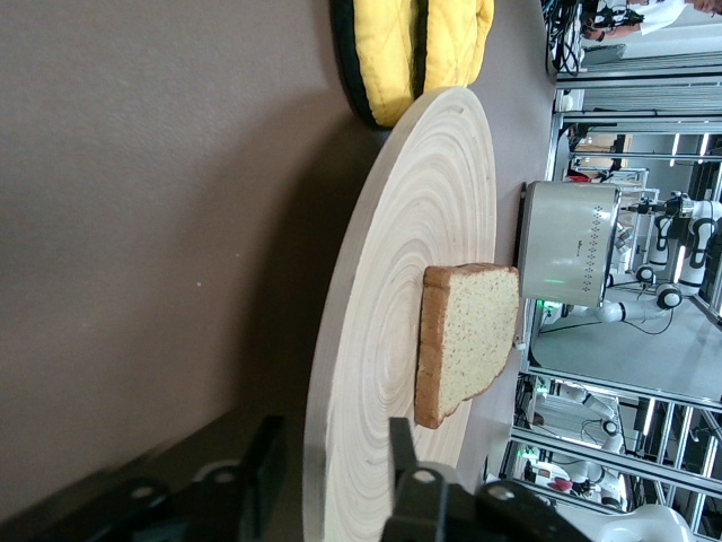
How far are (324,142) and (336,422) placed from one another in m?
0.11

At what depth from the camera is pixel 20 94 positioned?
0.09 metres

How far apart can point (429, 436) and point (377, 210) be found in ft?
0.75

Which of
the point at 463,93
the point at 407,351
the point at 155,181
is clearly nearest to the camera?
the point at 155,181

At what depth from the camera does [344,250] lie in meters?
0.14

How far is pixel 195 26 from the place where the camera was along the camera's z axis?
120 millimetres

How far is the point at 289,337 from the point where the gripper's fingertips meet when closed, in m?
0.04

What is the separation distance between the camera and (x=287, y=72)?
15.9cm

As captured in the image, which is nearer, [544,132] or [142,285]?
[142,285]

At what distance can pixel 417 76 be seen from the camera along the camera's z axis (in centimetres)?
22.2

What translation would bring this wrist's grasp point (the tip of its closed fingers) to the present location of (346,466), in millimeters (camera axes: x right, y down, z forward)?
(3, 21, 26)

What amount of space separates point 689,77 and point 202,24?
4.919ft

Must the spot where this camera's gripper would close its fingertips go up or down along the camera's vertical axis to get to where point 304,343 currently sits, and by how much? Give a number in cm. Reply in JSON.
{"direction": "up", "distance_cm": 3.3}

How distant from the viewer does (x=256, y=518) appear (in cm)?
12.3

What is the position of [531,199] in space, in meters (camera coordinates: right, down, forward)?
(0.337, -0.154, 0.878)

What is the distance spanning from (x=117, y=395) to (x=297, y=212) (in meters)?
0.09

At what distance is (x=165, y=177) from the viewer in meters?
0.12

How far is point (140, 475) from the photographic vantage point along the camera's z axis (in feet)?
0.40

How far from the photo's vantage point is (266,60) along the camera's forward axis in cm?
14.8

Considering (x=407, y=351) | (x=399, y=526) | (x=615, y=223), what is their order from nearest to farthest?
(x=399, y=526) < (x=407, y=351) < (x=615, y=223)

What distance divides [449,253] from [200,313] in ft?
0.67

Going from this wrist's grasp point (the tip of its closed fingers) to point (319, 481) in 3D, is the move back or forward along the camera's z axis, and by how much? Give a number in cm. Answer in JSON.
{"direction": "back", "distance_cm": 3.6}

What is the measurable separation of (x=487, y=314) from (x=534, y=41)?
0.68 meters

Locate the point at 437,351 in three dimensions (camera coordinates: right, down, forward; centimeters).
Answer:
(4.7, 4.9, 28.2)

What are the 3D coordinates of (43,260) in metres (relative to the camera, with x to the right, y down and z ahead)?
(-0.069, -0.003, 0.092)

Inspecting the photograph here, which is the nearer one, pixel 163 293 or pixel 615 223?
pixel 163 293

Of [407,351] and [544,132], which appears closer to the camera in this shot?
[407,351]
